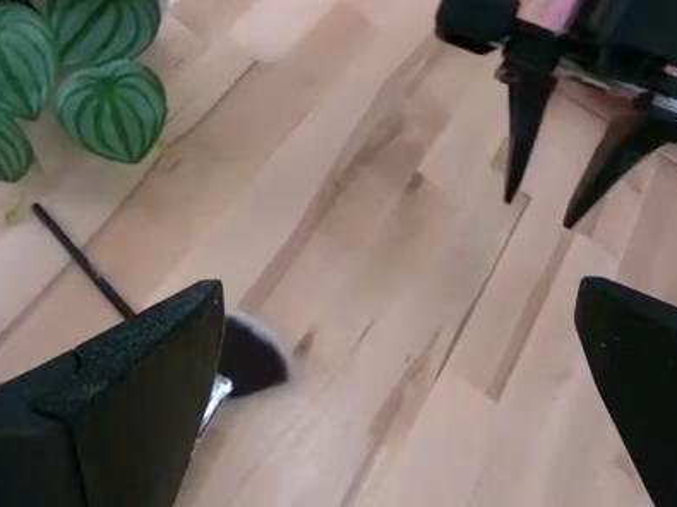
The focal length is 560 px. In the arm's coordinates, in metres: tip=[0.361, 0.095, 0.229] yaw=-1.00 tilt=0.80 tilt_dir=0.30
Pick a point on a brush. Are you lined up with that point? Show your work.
Brush: at (252, 363)
Spot straight below the gripper: (258, 399)
Offset right in the picture ≈ -0.006 m
Offset up in the picture ≈ 0.019 m
Picture right, in the arm's axes = (cos(yaw), sin(yaw)) = (cos(-1.00), sin(-1.00)) = (0.540, -0.841)
Picture up, in the arm's axes = (-sin(yaw), cos(yaw)) = (0.841, 0.540)
Move = offset right × picture right + offset up × picture up = -0.006 × (0.540, -0.841) + 0.019 × (0.841, 0.540) = (0.013, 0.015) m
New position = tip + move = (0.361, 0.095) + (0.013, 0.015) = (0.374, 0.110) m
Distance to move = √(0.013² + 0.015²) = 0.01985 m
Lined up (within 0.02 m)? 0.01985 < 0.02, so yes
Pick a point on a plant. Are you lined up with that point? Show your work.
Plant: at (21, 53)
Spot straight below the gripper: (258, 399)
Offset right in the picture ≈ -0.142 m
Offset up in the picture ≈ 0.160 m
Picture right, in the arm's axes = (cos(yaw), sin(yaw)) = (cos(-1.00), sin(-1.00)) = (0.540, -0.841)
Picture up, in the arm's axes = (-sin(yaw), cos(yaw)) = (0.841, 0.540)
Move = offset right × picture right + offset up × picture up = -0.142 × (0.540, -0.841) + 0.160 × (0.841, 0.540) = (0.058, 0.206) m
New position = tip + move = (0.361, 0.095) + (0.058, 0.206) = (0.419, 0.301) m
Distance to move = √(0.058² + 0.206²) = 0.214 m
Lined up (within 0.02 m)? 0.214 ≥ 0.02, so no
